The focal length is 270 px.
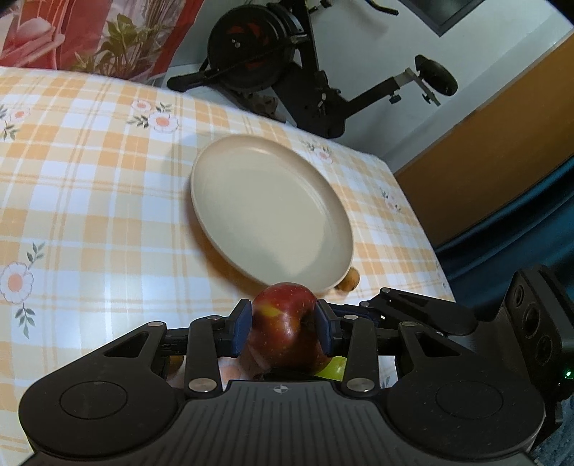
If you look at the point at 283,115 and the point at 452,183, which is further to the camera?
the point at 283,115

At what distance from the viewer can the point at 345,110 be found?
1039mm

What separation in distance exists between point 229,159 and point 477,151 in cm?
80.4

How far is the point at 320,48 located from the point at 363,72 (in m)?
0.262

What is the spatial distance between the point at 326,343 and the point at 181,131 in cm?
27.2

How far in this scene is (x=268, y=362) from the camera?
145 mm

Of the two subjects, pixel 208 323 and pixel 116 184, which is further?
pixel 116 184

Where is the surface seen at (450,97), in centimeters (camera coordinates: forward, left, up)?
(100.3, -85.7, 73.4)

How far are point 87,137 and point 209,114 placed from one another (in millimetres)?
169

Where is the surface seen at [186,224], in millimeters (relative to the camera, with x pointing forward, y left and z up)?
(223, 82, 16)

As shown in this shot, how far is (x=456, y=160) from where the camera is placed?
0.706 meters

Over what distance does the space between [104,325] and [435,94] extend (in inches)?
56.03

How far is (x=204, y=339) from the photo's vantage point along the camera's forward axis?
0.281 ft

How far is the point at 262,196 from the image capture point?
286 mm

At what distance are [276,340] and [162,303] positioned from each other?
0.092m

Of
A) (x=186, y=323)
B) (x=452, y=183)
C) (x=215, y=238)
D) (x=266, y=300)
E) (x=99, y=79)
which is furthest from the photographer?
(x=452, y=183)

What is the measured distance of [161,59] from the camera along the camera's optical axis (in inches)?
26.68

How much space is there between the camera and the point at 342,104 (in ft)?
3.362

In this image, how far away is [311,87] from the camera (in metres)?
1.032

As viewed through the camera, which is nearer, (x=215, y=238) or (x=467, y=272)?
(x=215, y=238)

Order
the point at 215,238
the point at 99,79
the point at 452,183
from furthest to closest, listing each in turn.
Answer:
1. the point at 452,183
2. the point at 99,79
3. the point at 215,238

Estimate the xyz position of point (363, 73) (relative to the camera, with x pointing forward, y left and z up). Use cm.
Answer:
(112.4, -42.4, 86.5)

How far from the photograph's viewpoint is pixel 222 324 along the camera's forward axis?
106 mm
